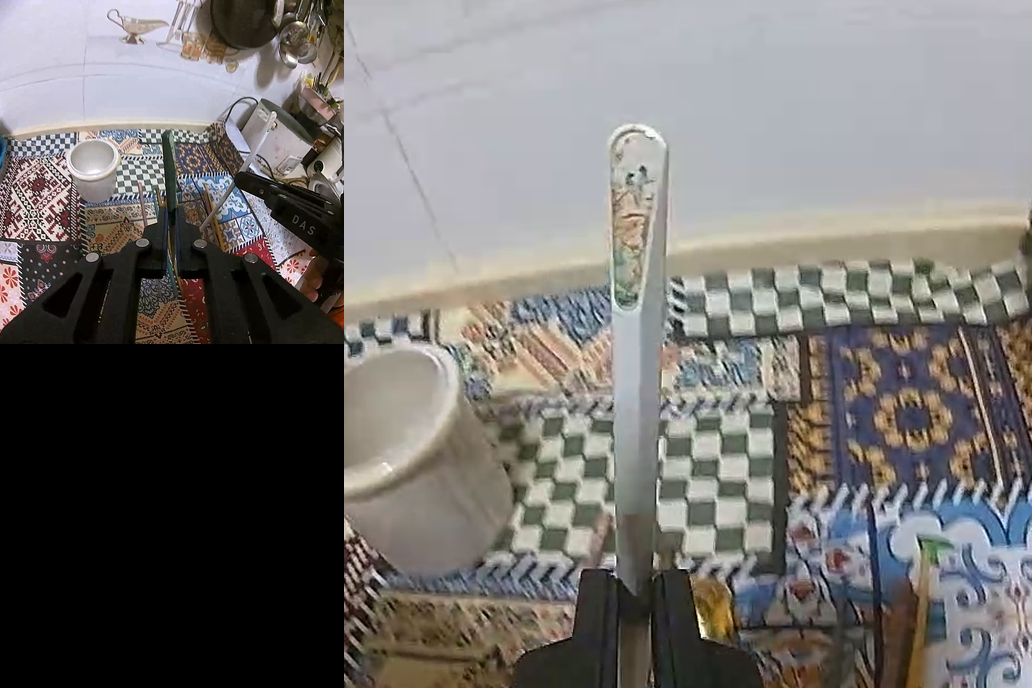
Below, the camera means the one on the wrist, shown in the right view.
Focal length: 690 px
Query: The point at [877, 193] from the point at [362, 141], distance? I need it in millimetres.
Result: 319 mm
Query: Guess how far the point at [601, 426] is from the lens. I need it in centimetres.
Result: Roughly 37.4 cm from the viewpoint.
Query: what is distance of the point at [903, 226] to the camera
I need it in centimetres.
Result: About 40.8 cm.
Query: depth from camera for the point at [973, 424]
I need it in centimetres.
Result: Close to 33.7 cm.
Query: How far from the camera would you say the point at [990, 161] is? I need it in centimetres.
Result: Roughly 38.2 cm.
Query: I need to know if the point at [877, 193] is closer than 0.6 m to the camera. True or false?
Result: True.
